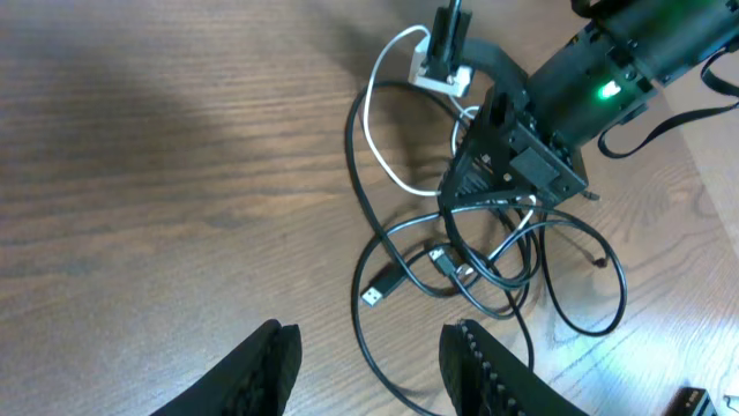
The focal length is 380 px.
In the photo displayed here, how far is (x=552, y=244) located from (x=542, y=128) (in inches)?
9.77

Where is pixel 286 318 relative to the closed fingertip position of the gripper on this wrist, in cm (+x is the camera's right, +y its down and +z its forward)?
(-5.9, 4.4, 17.0)

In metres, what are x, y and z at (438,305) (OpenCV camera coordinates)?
(0.059, 0.086, 0.333)

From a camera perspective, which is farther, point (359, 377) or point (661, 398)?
point (661, 398)

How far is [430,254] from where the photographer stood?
0.337 metres

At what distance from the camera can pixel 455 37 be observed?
0.235 metres

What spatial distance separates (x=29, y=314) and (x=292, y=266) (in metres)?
0.148

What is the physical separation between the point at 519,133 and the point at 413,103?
6.96 inches

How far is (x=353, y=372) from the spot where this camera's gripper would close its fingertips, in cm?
20.5

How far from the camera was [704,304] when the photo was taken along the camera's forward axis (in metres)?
0.593

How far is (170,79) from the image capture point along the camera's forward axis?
0.265 metres

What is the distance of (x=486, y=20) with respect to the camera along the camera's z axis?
48.2 cm

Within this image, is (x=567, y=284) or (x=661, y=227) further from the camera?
(x=661, y=227)

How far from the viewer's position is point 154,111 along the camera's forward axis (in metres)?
0.254

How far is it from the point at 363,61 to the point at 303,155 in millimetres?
122

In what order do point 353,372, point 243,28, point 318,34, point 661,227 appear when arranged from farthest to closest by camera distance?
point 661,227, point 318,34, point 243,28, point 353,372

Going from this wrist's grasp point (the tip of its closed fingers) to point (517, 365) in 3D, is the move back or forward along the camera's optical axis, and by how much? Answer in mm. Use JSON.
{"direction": "back", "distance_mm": 26}

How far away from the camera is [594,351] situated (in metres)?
0.426

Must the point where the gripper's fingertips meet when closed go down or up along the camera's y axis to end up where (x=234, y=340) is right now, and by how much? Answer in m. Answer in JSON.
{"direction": "down", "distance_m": 0.053}

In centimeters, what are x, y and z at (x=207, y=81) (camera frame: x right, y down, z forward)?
(-12.3, -9.5, 27.8)

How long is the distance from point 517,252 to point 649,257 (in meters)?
0.285

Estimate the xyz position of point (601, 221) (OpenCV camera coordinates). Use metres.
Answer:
(0.307, 0.017, 0.500)

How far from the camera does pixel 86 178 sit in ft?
0.739

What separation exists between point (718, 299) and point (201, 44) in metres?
0.835

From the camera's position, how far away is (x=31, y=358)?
0.195 m

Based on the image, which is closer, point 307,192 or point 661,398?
point 307,192

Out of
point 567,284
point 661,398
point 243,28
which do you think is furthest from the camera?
point 661,398
